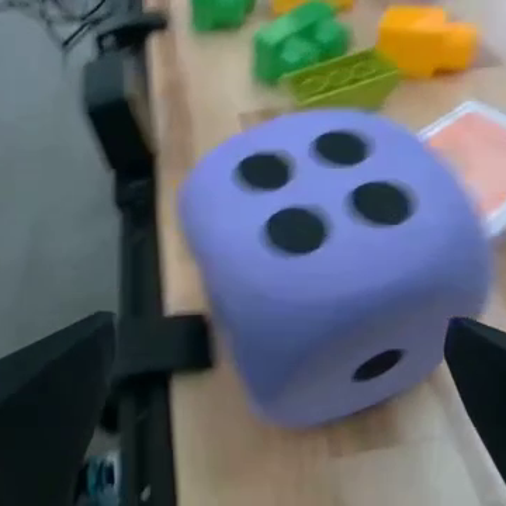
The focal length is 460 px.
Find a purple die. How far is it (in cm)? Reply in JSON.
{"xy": [329, 215], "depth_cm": 12.2}
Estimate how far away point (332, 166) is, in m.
0.134
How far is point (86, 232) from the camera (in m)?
1.396
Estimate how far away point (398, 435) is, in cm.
16.2
